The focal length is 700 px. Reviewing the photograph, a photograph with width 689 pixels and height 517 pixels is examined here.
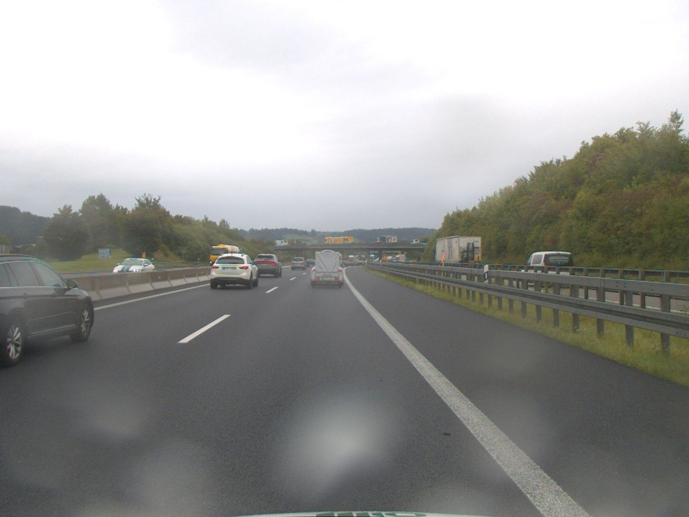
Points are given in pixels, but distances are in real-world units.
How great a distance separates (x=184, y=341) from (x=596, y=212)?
54.1 m

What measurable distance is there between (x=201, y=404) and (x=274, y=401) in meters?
0.77

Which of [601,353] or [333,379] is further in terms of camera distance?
[601,353]

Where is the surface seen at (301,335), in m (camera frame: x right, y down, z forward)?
(-0.85, 1.42, 13.49)

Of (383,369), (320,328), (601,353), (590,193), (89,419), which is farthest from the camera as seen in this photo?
(590,193)

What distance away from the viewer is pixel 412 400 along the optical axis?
7.52 m

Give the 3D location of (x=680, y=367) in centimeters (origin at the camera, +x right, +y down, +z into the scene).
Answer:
(462, 143, 964)

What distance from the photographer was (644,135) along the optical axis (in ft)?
208

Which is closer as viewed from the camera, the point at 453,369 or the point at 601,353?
the point at 453,369

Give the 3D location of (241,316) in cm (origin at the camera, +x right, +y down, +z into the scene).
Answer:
(-256, 138, 1727)

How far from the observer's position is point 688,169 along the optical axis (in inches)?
2162

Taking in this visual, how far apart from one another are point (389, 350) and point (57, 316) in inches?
208

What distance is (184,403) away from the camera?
716 cm

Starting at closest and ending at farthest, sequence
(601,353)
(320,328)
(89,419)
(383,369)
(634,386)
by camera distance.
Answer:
(89,419) → (634,386) → (383,369) → (601,353) → (320,328)

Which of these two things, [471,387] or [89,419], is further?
[471,387]

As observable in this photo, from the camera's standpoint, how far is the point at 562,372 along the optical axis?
31.7ft

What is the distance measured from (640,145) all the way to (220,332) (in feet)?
171

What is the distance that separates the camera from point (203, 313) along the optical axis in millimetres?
18572

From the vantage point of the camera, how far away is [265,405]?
7.21 metres

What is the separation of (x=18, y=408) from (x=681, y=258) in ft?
145

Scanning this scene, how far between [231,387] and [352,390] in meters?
1.44

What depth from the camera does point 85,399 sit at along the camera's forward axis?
24.0 feet

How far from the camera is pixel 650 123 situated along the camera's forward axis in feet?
209
